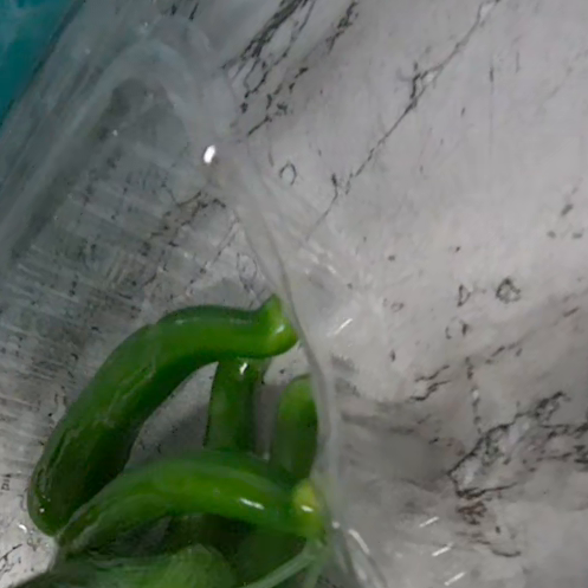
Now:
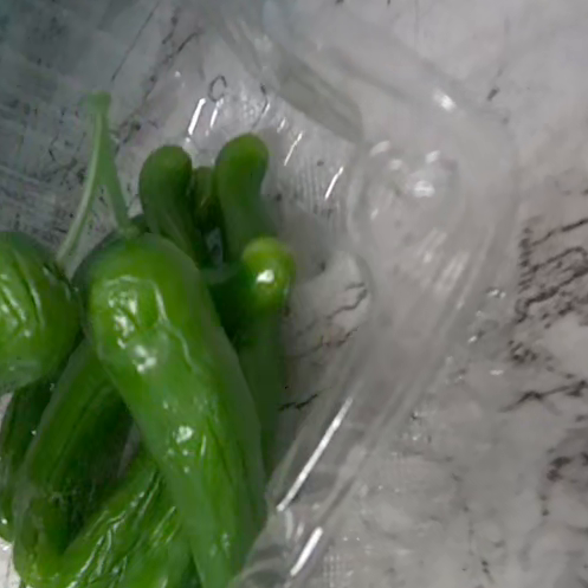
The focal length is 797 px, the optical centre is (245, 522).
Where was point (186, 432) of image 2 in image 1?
moved
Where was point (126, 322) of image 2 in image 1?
moved
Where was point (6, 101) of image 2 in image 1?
[66, 165]
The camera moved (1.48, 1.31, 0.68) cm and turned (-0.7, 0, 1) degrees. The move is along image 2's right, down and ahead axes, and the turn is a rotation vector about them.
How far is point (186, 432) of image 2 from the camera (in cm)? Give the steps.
In image 1: it moved, so can't triangulate
Depth ≈ 12.9 cm
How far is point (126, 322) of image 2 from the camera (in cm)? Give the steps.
In image 1: it moved, so can't triangulate
Depth ≈ 12.5 cm
